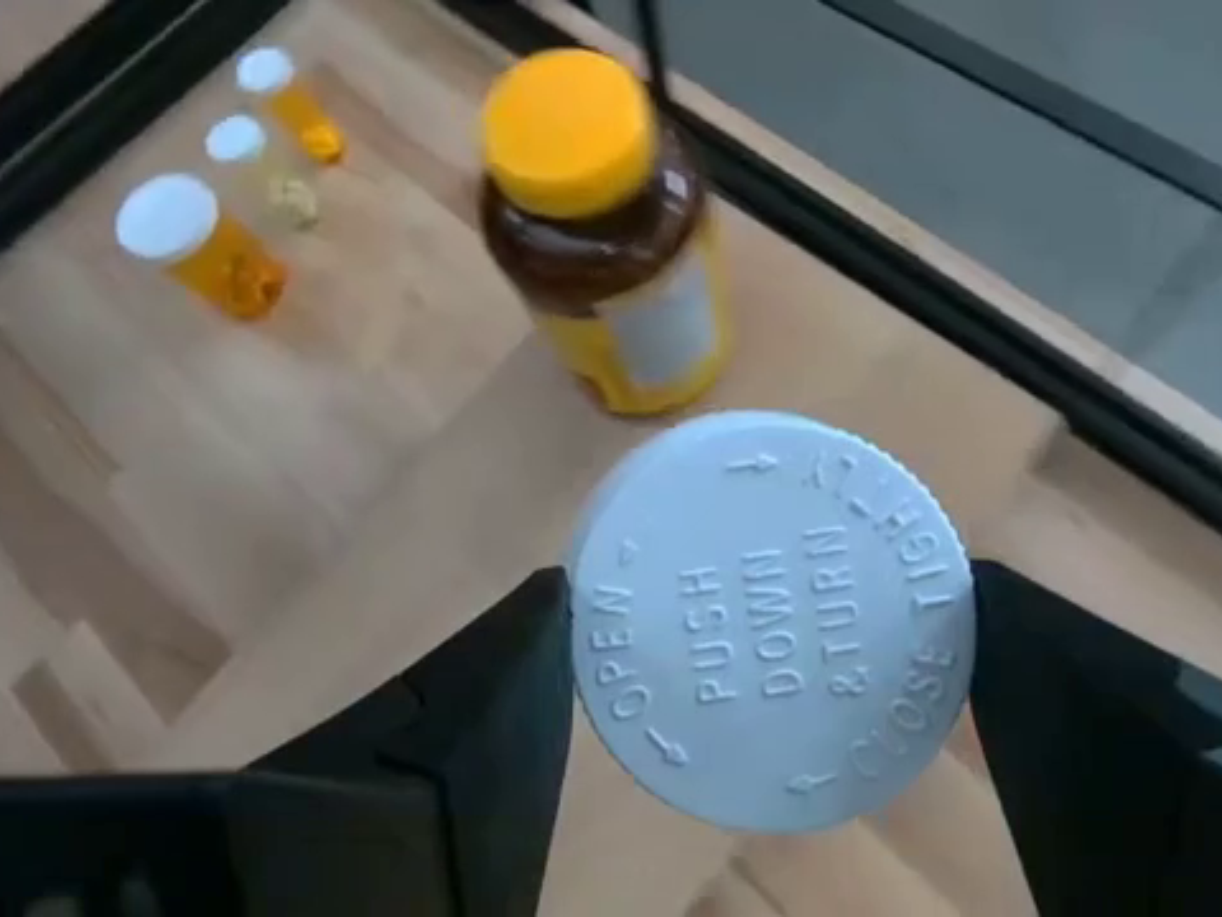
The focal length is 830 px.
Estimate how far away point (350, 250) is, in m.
0.43
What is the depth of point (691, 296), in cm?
26.5
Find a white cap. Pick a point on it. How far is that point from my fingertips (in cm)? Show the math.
Where the fingertips would meet: pixel (775, 597), depth: about 10.9 cm
White cap: pixel (775, 617), depth: about 9.8 cm
Forward = object depth - fingertip depth = 9.8 - 10.9 = -1.1 cm
Right of the fingertips: about -0.1 cm
Down from the fingertips: about 0.1 cm
Straight-line distance = sqrt(forward^2 + right^2 + down^2) = sqrt((-1.1)^2 + (-0.1)^2 + 0.1^2) = 1.1 cm
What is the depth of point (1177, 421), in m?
0.35
